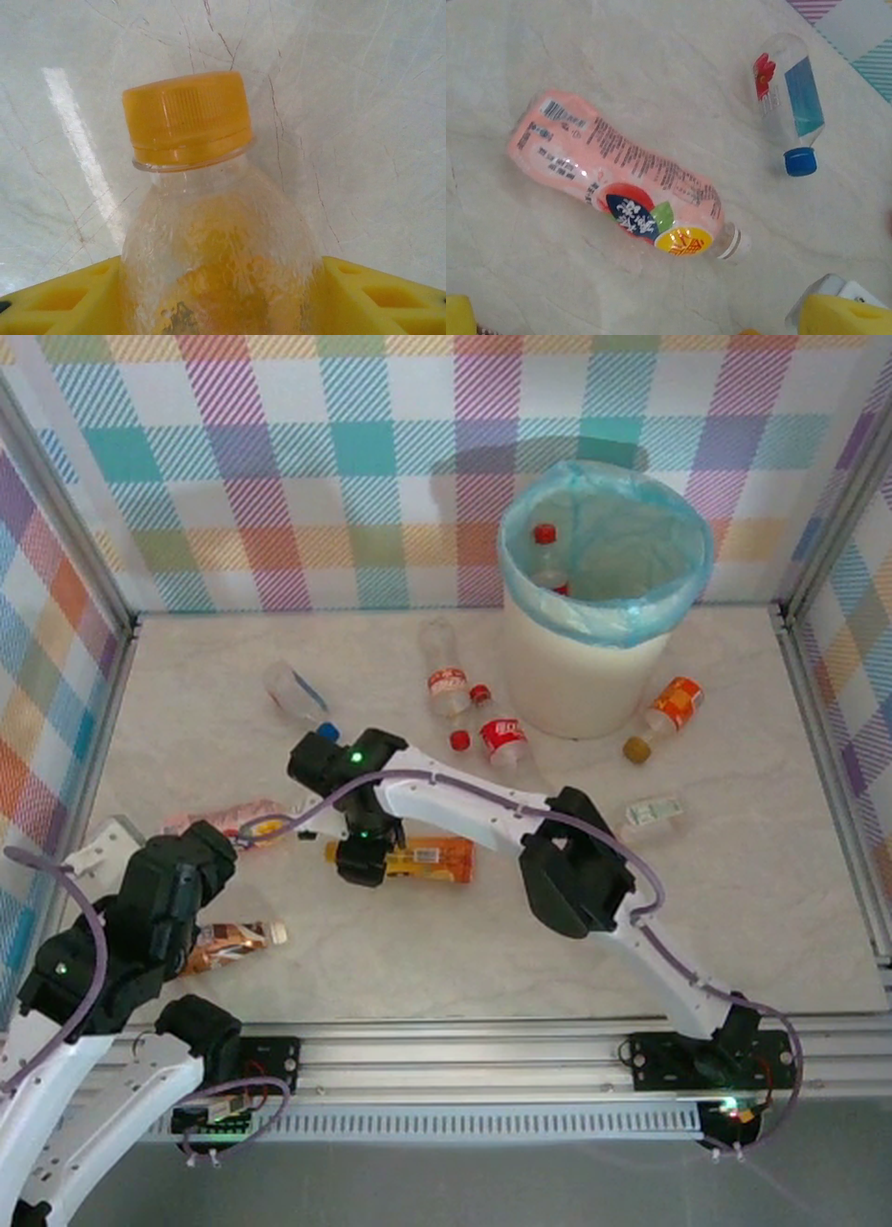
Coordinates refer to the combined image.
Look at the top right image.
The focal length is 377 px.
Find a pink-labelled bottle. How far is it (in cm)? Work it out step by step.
Position in the image: (620, 181)
Edge pixels: (521, 118), (744, 247)
Apparent size = sqrt((744 - 521)^2 + (247 - 118)^2) = 258 px
Physical size ≈ 19.9 cm
Depth = focal length * physical size / apparent size = 377 * 19.9 / 258 = 29.1 cm
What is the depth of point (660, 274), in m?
0.32
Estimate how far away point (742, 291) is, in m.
0.35
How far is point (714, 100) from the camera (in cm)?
42.3
